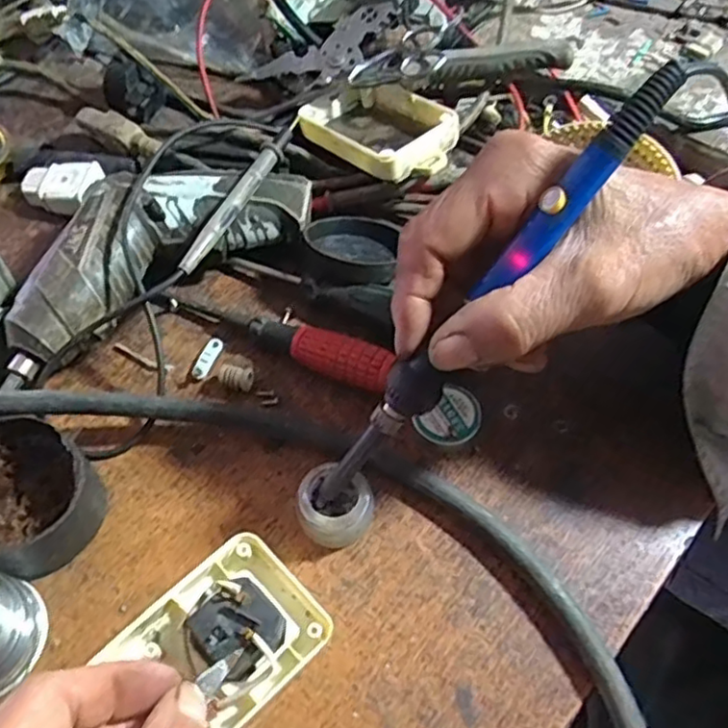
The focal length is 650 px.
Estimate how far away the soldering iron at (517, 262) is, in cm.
24.4
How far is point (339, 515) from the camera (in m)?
0.281
